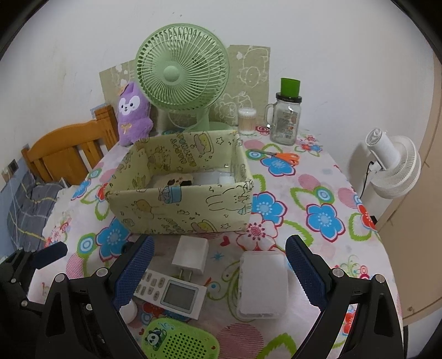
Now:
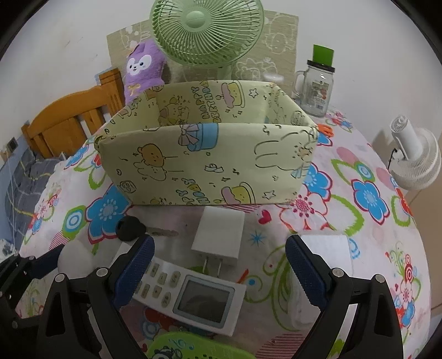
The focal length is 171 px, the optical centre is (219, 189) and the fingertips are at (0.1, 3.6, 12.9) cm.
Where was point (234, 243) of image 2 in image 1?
[200, 260]
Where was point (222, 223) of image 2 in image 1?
[191, 247]
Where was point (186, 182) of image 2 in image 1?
[167, 220]
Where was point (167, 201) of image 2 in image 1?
[156, 231]
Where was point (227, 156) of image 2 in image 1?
[190, 205]
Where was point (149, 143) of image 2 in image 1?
[141, 199]
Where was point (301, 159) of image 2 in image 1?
[242, 203]
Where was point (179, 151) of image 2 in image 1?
[159, 203]
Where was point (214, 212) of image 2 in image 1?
[186, 240]
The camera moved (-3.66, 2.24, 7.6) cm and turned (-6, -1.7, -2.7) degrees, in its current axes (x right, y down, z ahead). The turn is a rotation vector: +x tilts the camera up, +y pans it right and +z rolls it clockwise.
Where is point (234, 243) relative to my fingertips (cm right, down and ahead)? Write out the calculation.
Same point in image 1: (200, 260)
Lens distortion: too large to triangulate
Depth by eye ≈ 13.7 cm
Right of the camera ≈ 1.3 cm
Down from the camera ≈ 4.5 cm
From the fingertips = (right, down, depth) - fingertips = (1.3, 4.5, 13.7) - (0.1, 3.6, 12.9) = (1.2, 0.9, 0.8) cm
Between the fingers? maybe
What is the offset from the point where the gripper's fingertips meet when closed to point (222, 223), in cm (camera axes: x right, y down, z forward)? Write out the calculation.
Same point in image 1: (191, 247)
Lens distortion: too large to triangulate
Depth by eye ≈ 15.0 cm
Right of the camera = (x - centre x) * depth / focal length = (222 - 219) * 15.0 / 171 = 0.3 cm
Down from the camera = (y - centre y) * depth / focal length = (223 - 189) * 15.0 / 171 = 3.0 cm
From the fingertips = (right, down, depth) - fingertips = (0.3, 3.0, 15.0) - (0.1, 3.6, 12.9) = (0.2, -0.6, 2.1) cm
Between the fingers? no
